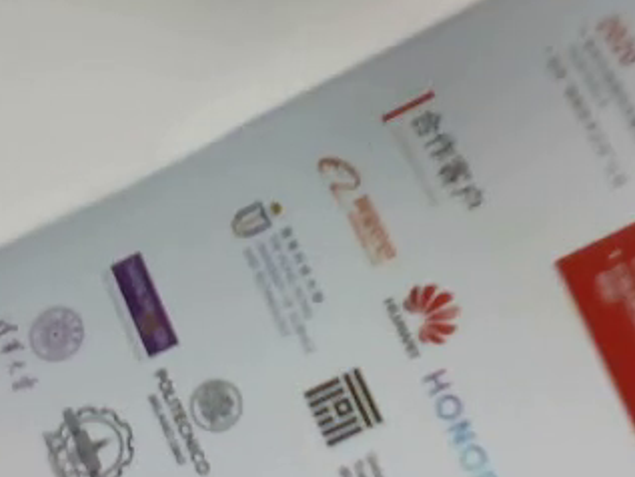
Could you estimate how far the logos @ (x=343, y=405) is from the camera?
1. 65 millimeters 2. 557 millimeters 3. 133 millimeters 4. 272 millimeters
4. 272 millimeters
Give the depth of point (x=511, y=347) relative to the camera.
1. 273 millimeters 2. 578 millimeters 3. 129 millimeters
1. 273 millimeters
Next, the distance between point (x=511, y=347) and the logos @ (x=343, y=405).
1. 40 millimeters 2. 21 millimeters
1. 40 millimeters
More than 610 millimeters between the camera and point (x=401, y=243)?
1. Yes 2. No
2. No
What's the as-the-crow-flies distance from point (x=299, y=315) to point (x=401, y=243)?
1. 56 millimeters 2. 109 millimeters 3. 212 millimeters 4. 29 millimeters
4. 29 millimeters
